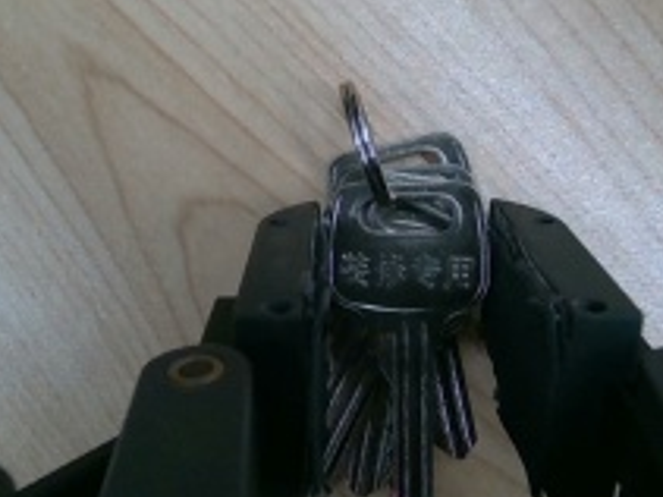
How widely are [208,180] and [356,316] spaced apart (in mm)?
40

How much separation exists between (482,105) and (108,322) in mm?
71

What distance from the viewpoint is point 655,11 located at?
109 millimetres

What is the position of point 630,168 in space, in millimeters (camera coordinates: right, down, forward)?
(49, -13, 110)

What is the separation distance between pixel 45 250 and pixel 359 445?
0.06 metres

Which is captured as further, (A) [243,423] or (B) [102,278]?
(B) [102,278]

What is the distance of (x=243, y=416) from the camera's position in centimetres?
6.4

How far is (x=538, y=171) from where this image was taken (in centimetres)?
11.1

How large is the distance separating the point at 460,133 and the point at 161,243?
0.05 m

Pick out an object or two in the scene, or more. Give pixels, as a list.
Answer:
- ring (366, 133)

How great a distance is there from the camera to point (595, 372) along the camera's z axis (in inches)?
2.82

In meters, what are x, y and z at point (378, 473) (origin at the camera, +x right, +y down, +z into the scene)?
(0.006, 0.030, 0.093)

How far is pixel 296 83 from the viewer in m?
0.11

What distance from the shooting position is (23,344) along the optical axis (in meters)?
0.12

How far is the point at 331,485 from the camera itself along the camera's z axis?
10.4cm

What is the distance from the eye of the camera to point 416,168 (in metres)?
0.09

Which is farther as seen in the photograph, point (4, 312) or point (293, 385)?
point (4, 312)

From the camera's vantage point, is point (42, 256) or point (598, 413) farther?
point (42, 256)
